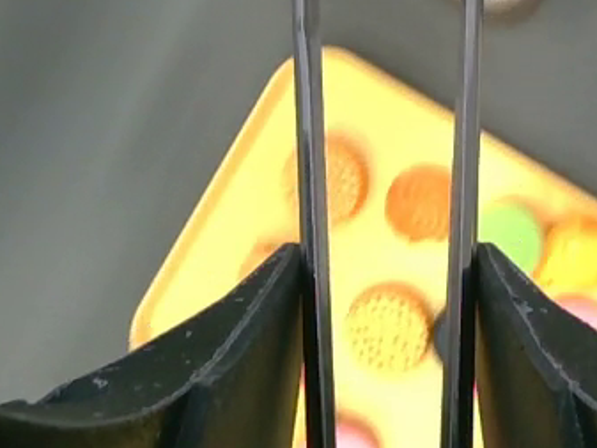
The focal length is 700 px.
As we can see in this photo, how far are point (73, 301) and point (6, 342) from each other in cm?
5.5

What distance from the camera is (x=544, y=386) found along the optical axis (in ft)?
0.248

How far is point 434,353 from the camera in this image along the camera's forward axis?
37.8cm

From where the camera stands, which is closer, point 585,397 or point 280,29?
point 585,397

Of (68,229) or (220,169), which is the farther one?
(68,229)

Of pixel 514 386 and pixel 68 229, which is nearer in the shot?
pixel 514 386

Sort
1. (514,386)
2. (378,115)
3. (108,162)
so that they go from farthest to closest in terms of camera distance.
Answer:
(108,162) → (378,115) → (514,386)

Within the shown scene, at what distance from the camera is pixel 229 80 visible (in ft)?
1.361

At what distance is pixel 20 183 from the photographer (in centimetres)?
46.4

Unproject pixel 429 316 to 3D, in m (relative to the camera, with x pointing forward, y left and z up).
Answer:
(0.375, -0.071, -0.050)

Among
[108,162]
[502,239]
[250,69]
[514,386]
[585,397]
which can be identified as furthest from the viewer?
[108,162]

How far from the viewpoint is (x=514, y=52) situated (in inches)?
14.15

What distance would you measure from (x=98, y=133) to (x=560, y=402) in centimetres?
41.0

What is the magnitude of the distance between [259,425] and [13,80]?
42.3cm

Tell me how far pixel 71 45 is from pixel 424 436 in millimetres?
316

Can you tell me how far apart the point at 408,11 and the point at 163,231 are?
19.4 centimetres

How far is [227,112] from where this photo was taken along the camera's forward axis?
0.416 meters

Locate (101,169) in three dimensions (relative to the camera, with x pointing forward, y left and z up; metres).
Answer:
(0.444, 0.118, 0.034)

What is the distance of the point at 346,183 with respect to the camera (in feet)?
1.254

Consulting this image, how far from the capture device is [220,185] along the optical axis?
0.411 metres

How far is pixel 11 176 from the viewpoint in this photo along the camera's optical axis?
0.466 meters

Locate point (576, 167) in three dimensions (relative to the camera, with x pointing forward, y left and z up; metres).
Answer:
(0.351, -0.147, 0.030)
